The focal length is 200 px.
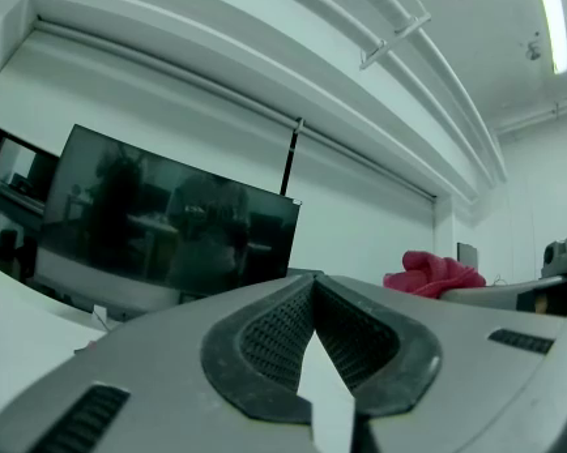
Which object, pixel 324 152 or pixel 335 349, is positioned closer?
pixel 335 349

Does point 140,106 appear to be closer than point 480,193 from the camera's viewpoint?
Yes

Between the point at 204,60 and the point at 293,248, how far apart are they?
3.325 feet

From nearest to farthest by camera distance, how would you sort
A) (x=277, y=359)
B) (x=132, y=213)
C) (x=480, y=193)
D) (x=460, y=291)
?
(x=277, y=359), (x=460, y=291), (x=132, y=213), (x=480, y=193)

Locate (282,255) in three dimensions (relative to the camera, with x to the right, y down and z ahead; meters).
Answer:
(-0.002, 0.078, 0.539)

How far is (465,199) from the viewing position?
1822mm

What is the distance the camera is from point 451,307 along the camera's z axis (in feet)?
0.212

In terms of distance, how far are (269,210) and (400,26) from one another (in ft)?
3.115

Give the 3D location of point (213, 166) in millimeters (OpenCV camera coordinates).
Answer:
(-324, -263, 855)

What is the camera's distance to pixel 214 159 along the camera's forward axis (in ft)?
2.810

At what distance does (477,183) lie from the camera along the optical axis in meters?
1.880

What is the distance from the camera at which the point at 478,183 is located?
1.896 metres

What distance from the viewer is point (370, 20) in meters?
0.687

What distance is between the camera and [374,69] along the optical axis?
880 millimetres

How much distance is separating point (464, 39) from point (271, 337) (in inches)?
85.38

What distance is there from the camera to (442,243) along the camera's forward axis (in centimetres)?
163.3

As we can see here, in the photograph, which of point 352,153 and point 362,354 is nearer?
point 362,354

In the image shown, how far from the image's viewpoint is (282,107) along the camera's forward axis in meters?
0.925

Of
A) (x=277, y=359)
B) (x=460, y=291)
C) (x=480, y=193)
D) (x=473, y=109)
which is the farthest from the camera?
(x=480, y=193)

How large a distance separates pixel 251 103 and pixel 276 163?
342 millimetres

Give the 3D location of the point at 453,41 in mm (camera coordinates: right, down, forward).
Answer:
(1348, -1418, 765)

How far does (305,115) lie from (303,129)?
3.34 inches

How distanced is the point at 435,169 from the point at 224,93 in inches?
72.47
